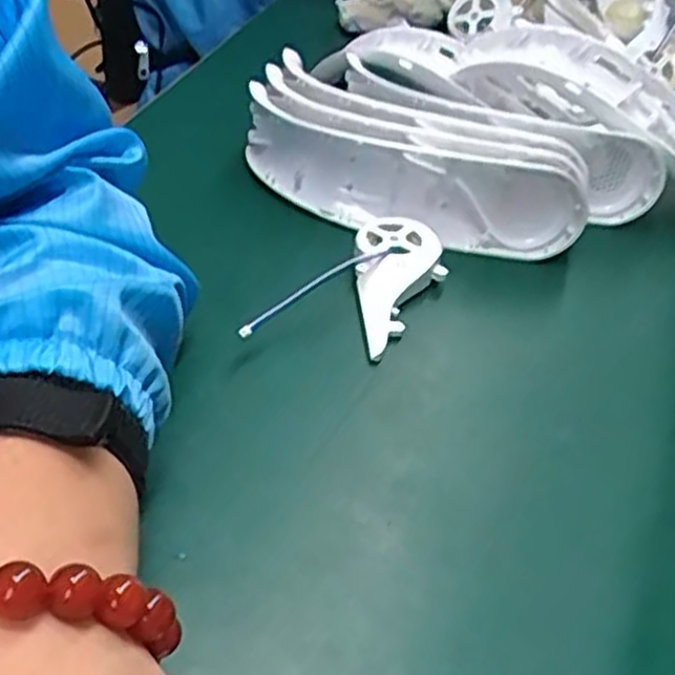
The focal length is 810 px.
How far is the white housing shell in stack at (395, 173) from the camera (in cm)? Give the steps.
Endpoints: (248, 139), (581, 235)
Real size ≈ 19.0 cm
Size in pixels = √((581 - 248)² + (235 - 139)²) = 347 px
Distance from the camera = focal length × real size / size in pixels = 810 × 19.0 / 347 = 44.4 cm
